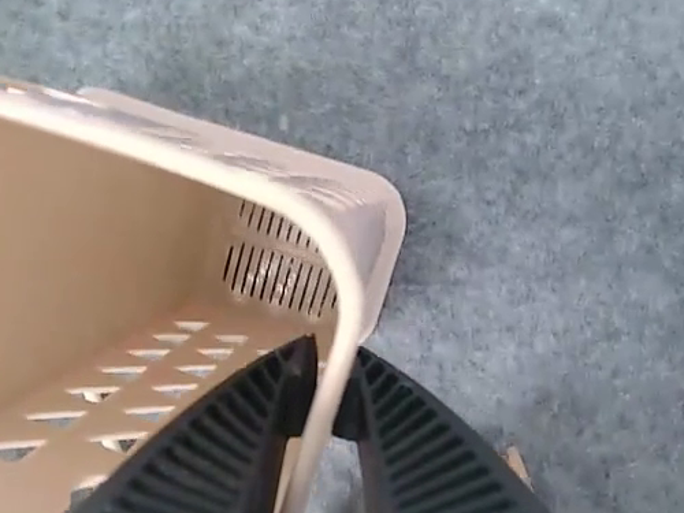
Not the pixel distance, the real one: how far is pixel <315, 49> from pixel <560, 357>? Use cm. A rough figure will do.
Around 16 centimeters.
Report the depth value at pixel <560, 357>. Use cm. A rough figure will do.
Around 24 centimeters.
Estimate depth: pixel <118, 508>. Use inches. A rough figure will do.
Around 3 inches.
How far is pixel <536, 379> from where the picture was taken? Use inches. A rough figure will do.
Around 10 inches.
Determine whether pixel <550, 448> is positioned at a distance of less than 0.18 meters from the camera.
No.
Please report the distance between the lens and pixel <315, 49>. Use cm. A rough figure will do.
Around 26 centimeters.
